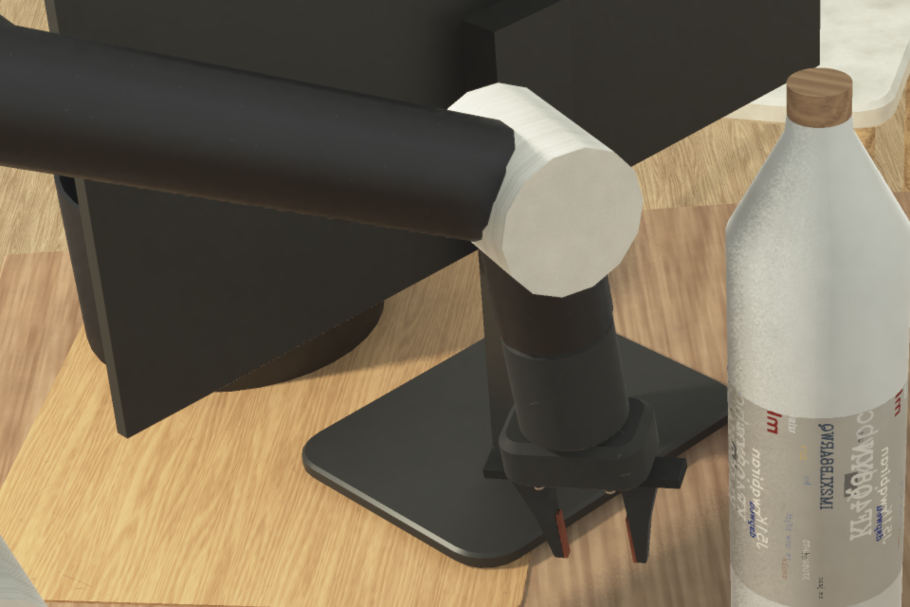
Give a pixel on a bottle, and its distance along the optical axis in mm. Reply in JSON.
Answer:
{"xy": [817, 365], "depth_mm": 1158}

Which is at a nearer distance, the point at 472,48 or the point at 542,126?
the point at 542,126

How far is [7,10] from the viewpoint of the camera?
3923 millimetres

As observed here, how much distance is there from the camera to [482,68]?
4.229 feet

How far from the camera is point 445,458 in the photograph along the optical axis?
141.8cm

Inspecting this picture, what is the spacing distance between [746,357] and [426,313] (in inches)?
16.84

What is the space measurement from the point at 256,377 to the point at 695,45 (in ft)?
1.099

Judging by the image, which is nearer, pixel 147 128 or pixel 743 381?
pixel 147 128

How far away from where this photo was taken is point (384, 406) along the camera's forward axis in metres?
1.469

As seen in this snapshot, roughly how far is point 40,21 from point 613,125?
8.549ft

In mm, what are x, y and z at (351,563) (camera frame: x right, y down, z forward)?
(-57, 143, 1355)

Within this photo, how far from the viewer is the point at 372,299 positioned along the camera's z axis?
1313 mm

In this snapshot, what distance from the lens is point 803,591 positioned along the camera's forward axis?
48.35 inches

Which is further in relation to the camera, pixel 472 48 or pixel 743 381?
pixel 472 48

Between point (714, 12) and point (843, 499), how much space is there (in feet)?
1.171

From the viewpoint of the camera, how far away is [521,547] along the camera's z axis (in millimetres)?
1344

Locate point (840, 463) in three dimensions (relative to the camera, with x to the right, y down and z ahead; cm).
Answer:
(18.5, 7.7, 118.7)

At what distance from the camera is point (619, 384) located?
1.101m
